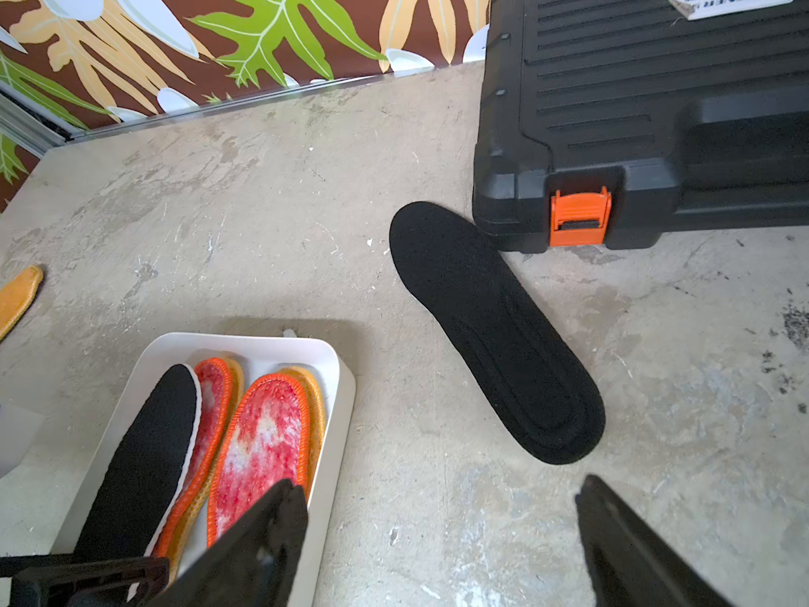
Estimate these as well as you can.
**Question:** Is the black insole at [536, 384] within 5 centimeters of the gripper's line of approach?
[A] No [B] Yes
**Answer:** A

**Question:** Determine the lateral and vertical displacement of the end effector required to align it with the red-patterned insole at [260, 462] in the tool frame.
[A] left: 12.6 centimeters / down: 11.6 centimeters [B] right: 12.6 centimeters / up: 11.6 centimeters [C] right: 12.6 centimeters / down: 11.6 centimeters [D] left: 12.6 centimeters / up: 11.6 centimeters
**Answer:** A

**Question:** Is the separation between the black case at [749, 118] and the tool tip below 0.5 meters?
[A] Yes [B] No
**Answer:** A

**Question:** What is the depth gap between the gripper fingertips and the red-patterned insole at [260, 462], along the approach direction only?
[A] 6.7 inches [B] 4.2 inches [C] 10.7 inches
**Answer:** B

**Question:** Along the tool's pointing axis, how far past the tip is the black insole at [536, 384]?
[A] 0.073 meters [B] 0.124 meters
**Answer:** B

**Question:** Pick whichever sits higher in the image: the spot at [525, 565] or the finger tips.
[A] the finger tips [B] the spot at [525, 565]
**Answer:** A

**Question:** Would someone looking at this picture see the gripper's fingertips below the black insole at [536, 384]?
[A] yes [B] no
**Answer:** A

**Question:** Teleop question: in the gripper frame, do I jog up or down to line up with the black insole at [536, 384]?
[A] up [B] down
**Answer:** B

